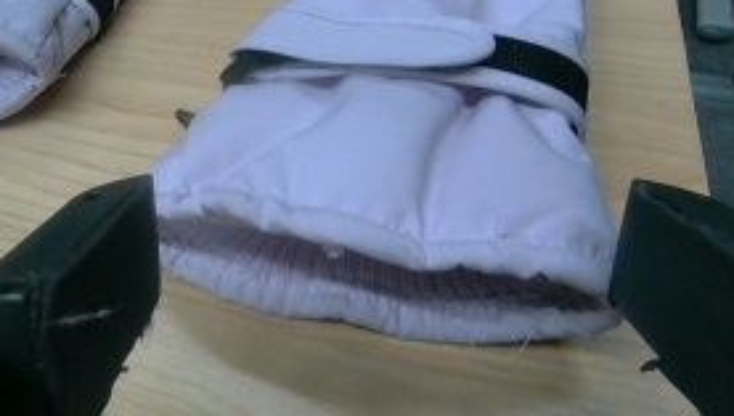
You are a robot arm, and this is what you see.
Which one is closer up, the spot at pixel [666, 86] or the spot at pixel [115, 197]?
spot at pixel [115, 197]
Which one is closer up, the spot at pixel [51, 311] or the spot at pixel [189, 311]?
spot at pixel [51, 311]
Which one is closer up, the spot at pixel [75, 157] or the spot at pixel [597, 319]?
spot at pixel [597, 319]
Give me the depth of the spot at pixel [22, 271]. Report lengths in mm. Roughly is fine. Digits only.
61
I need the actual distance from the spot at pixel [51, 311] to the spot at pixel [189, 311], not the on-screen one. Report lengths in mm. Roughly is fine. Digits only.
88
